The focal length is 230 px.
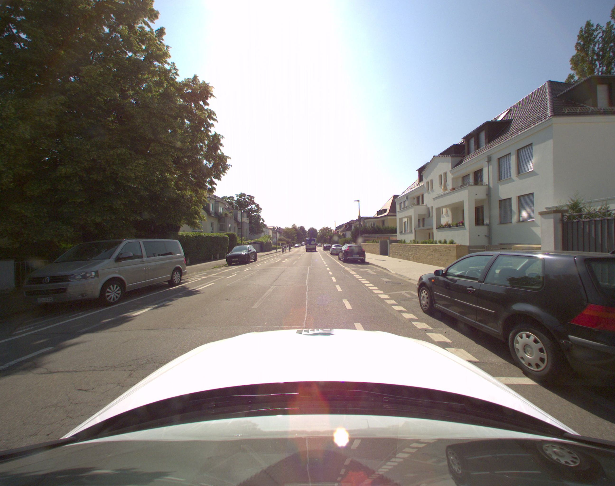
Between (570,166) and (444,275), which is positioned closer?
(444,275)

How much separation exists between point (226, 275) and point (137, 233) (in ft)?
20.4

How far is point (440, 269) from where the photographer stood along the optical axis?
4392mm

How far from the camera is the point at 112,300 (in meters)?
6.48

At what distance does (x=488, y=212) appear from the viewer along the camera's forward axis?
17.4 m

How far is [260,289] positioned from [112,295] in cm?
411

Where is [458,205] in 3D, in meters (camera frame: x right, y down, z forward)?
(12.93, -3.18, 20.34)

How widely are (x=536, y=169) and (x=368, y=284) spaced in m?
13.6

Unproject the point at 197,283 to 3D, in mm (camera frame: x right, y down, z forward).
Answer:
(-4915, 1782, 9887)

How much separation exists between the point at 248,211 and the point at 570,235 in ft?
182

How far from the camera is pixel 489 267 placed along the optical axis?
3.40m

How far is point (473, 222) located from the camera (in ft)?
56.3

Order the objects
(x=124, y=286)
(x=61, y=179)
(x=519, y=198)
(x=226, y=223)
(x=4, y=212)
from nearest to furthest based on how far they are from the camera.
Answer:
1. (x=124, y=286)
2. (x=4, y=212)
3. (x=61, y=179)
4. (x=519, y=198)
5. (x=226, y=223)

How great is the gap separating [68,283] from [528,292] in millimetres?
9211

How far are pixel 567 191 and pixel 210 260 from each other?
27539 millimetres

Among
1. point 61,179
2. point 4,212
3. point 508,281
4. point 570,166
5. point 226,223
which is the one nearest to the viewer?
point 508,281

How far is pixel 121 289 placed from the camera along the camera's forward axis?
6.83 metres

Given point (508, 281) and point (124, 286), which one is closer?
point (508, 281)

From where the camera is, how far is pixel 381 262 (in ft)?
56.0

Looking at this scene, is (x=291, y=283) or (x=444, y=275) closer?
(x=444, y=275)

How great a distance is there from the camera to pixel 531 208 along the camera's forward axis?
14067 millimetres

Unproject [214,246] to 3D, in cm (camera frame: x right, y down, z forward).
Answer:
(-1040, 53, 2462)

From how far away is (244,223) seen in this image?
47.6m
